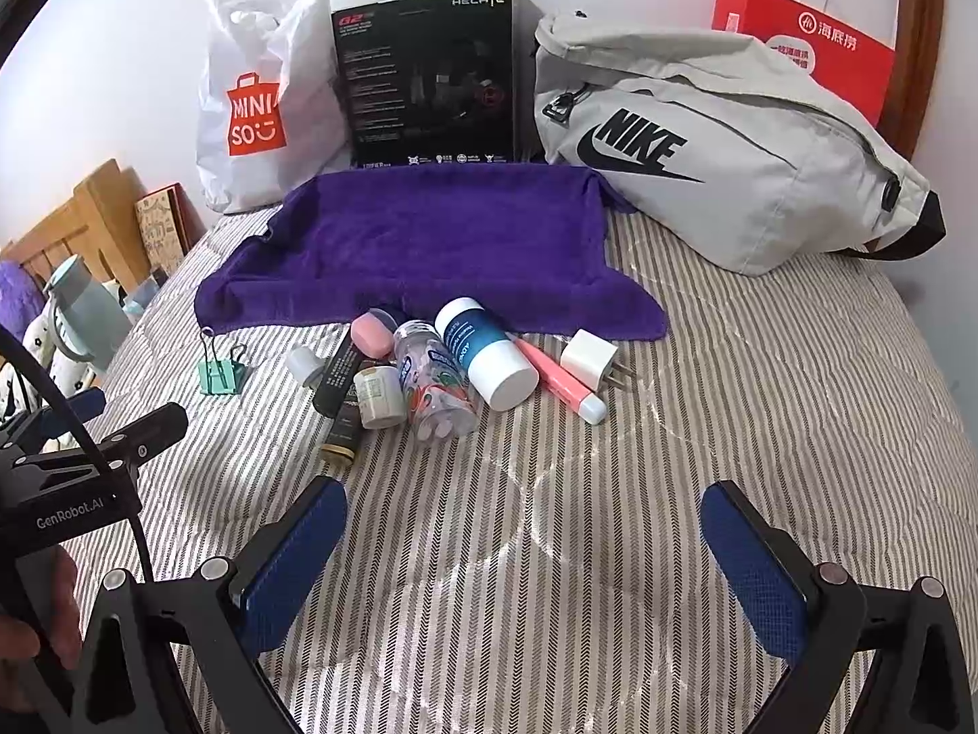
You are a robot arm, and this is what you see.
To keep the white bottle @ <502, 375> from colliding with the green binder clip, which sideways direction in the image should it not be moved, left or right?
left
To push the white bottle @ <502, 375> away from the green binder clip, which side of the white bottle @ <502, 375> does my hand go on, right or left, from the camera's view?
left
